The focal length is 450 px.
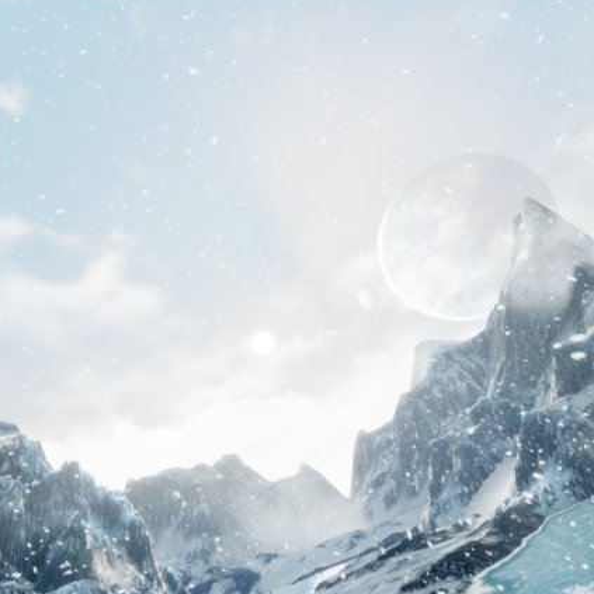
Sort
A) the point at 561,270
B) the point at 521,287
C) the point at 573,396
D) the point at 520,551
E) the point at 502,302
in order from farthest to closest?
the point at 502,302 > the point at 521,287 > the point at 561,270 > the point at 573,396 > the point at 520,551

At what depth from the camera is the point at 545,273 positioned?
190 ft

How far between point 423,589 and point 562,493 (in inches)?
531

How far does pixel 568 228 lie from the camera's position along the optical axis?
61343 millimetres

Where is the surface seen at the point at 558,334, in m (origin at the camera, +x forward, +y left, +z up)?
(50.96, -29.87, -4.23)

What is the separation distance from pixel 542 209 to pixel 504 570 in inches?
2295

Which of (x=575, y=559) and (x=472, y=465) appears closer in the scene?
(x=575, y=559)

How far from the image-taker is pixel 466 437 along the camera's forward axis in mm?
45845

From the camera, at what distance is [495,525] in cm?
2508

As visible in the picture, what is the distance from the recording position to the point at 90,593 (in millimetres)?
18003

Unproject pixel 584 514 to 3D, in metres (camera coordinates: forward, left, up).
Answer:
(24.58, -15.64, -11.73)

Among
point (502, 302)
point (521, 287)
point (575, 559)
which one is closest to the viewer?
point (575, 559)

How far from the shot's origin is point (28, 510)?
105ft

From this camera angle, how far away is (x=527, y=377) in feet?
171

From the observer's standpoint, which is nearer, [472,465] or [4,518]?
[4,518]

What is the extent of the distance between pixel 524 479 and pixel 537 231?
4249cm

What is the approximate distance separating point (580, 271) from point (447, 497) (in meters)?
29.5

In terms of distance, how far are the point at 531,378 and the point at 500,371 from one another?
15.5 ft

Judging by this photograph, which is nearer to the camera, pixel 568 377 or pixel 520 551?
pixel 520 551

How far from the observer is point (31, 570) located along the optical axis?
95.4 feet

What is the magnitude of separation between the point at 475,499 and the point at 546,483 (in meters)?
11.8

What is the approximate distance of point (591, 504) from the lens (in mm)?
25642

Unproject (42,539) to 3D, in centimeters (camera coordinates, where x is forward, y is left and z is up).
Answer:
(3064, 1673, -1597)
